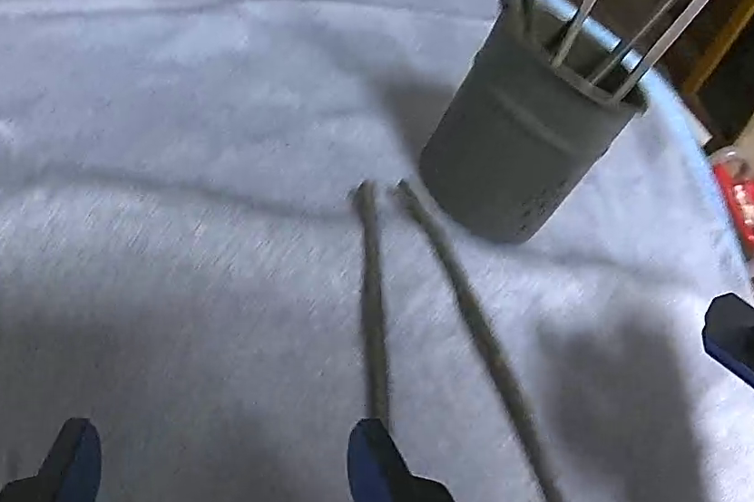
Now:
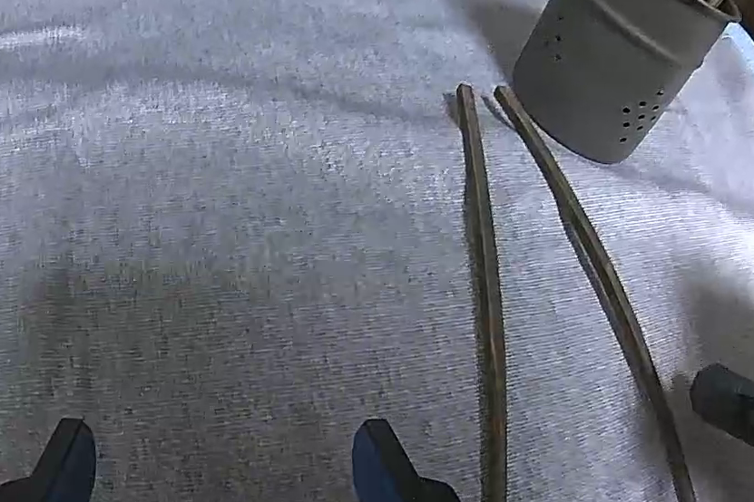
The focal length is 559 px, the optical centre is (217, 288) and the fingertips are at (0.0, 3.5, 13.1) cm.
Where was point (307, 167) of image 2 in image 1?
[211, 271]
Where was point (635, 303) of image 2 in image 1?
[527, 384]
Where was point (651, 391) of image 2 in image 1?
[539, 469]
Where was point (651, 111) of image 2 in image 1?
[552, 199]
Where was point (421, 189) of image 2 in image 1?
[320, 289]
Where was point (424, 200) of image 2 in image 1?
[322, 299]
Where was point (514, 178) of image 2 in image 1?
[411, 273]
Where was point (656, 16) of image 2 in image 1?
[559, 114]
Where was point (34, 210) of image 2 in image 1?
out of view
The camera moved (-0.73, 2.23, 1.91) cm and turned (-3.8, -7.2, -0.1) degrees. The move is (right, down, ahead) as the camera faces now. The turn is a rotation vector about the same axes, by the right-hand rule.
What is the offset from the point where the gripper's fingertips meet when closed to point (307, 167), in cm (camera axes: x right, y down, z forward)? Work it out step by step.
Match in image 1: (211, 271)
Lens distortion: small
Without the rotation = (211, 271) rotated by (3.8, 7.2, 0.1) degrees = (282, 234)
Disparity in y = 234 - 167 = 67 px
Pixels from centre = 234 - 288 = -54 px
Depth = (focal length × move down - pixels from centre × move ahead) / disparity = (559 × 2.23 - (-54) × 1.91) / 67 = (1246.57 - (-103.14)) / 67 = 1349.71 / 67 = 20.1 cm
Right of the camera ≈ 3.3 cm
Down from the camera ≈ -4.5 cm
Offset = (right, down, depth) - fingertips = (3.3, -4.5, 20.1) - (0.0, 3.5, 13.1) = (3.3, -8.0, 7.0) cm
Between the fingers? no
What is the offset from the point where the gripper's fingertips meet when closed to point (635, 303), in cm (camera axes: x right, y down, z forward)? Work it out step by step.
Match in image 1: (527, 384)
Lens distortion: too large to triangulate
Depth by eye ≈ 17.8 cm
Right of the camera ≈ 16.8 cm
Down from the camera ≈ 0.6 cm
Offset = (right, down, depth) - fingertips = (16.8, 0.6, 17.8) - (0.0, 3.5, 13.1) = (16.8, -2.9, 4.7) cm
Between the fingers? no
